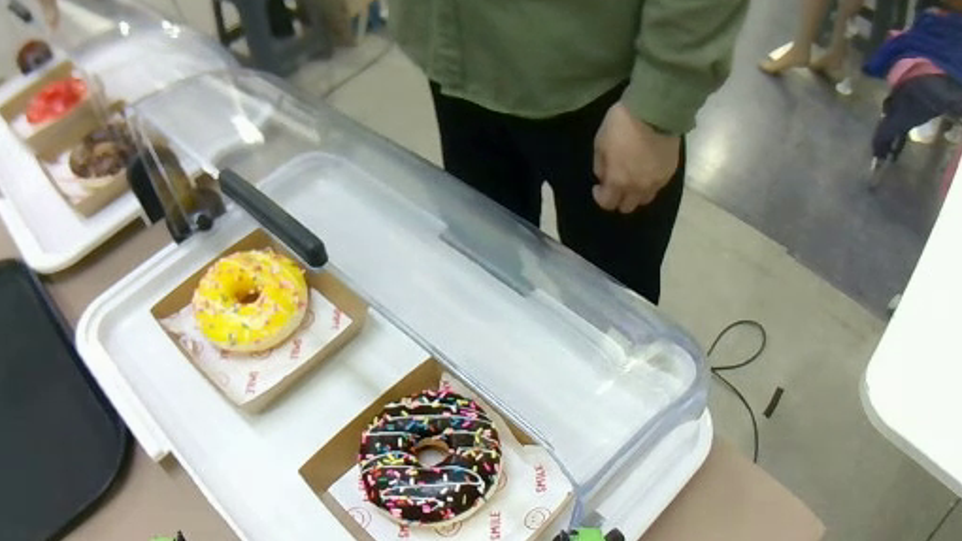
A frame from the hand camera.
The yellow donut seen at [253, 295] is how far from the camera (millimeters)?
532 mm.
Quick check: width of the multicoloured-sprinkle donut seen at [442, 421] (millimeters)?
90 mm.
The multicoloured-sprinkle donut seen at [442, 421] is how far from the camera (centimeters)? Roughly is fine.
43 cm.
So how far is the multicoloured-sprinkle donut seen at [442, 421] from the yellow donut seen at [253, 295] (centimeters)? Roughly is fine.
20 cm.
